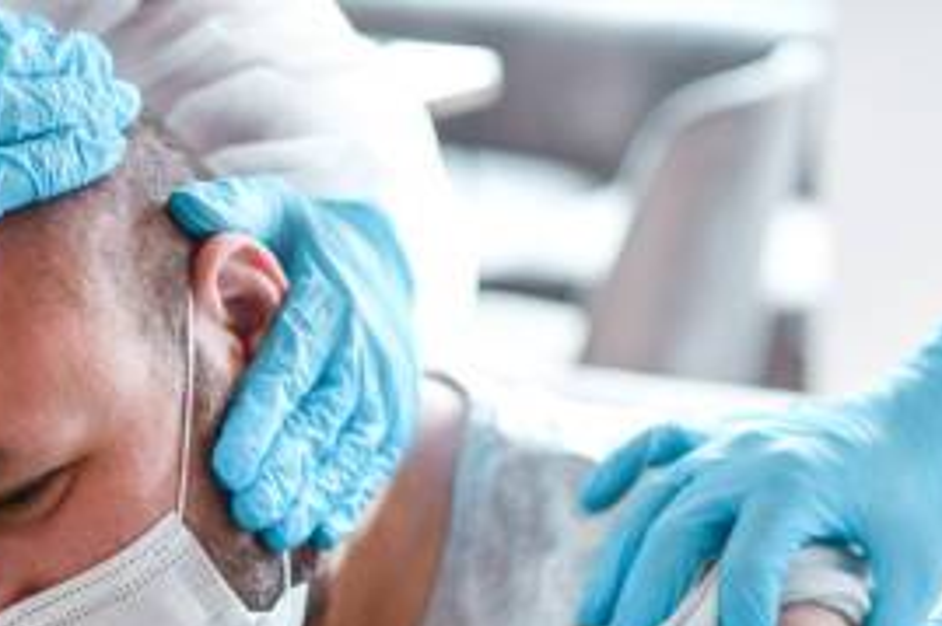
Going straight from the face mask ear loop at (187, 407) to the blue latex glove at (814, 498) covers 0.8 ft.
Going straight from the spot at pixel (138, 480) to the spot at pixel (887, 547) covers 1.0 ft.
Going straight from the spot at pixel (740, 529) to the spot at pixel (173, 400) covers 0.7 ft.
